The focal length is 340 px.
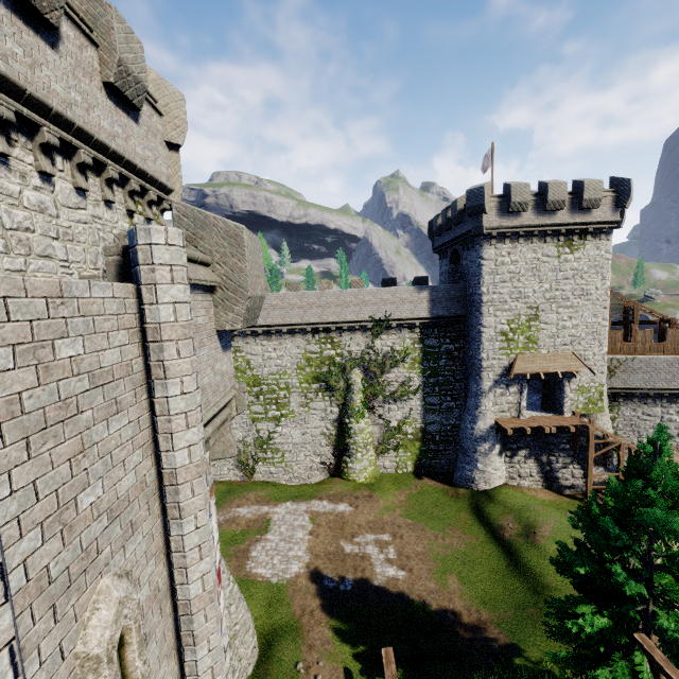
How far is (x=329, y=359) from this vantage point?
93.4 ft

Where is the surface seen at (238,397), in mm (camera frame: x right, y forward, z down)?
(-2014, 6750, 1150)

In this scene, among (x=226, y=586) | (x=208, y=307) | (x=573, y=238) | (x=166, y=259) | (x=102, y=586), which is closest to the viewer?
(x=102, y=586)

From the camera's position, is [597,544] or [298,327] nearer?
[597,544]

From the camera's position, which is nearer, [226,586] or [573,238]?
[226,586]

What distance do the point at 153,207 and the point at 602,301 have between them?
29.5m

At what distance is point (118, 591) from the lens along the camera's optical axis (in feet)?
11.8

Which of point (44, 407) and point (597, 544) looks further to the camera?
point (597, 544)

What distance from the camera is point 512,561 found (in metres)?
19.9

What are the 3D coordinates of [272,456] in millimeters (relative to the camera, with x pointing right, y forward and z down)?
(-5863, 29547, 10203)

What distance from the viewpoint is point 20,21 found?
635 cm

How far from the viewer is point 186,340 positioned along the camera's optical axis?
4.56 m

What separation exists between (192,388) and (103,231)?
274 inches

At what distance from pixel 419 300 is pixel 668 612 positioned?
21.4m

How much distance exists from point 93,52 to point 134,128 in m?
1.82

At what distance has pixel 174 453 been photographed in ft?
14.9

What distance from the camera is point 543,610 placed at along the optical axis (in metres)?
16.4

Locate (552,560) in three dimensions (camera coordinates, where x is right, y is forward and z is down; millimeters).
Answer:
(7431, 11859, 7727)

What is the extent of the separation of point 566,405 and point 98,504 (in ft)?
99.4

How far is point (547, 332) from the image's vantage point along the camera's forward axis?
1008 inches

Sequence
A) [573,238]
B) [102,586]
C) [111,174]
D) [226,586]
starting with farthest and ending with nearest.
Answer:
[573,238]
[226,586]
[111,174]
[102,586]

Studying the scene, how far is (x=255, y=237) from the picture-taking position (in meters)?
6.55

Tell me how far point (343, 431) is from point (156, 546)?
24992mm
